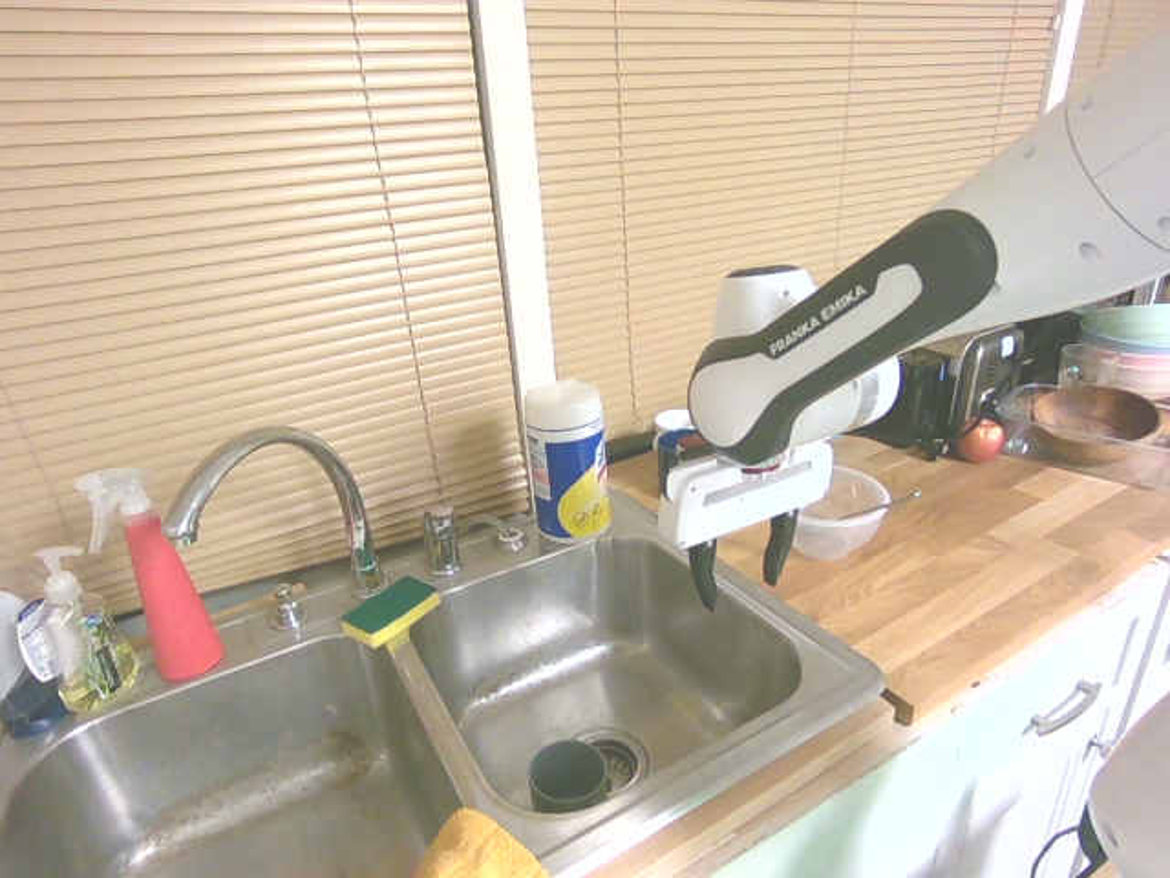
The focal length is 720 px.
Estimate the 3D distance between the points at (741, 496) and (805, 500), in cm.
9.0
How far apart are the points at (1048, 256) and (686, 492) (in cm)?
35.8
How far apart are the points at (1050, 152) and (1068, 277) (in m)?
0.066
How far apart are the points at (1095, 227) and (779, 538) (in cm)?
45.9
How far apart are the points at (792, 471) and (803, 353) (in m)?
0.274
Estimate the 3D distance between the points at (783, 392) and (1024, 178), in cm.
18.6
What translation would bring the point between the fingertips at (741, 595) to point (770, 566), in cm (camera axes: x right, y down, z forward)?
3.4, -3.0, 0.9
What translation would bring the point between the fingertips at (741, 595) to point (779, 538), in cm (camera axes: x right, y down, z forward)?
3.8, -6.4, -1.5
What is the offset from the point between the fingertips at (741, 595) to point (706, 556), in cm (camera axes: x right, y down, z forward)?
-4.8, -5.2, -6.2
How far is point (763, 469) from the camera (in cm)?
69.7
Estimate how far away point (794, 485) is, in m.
0.742
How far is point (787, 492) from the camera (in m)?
0.741
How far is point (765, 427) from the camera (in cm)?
52.5
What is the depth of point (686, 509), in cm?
68.2
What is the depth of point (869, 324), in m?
0.446
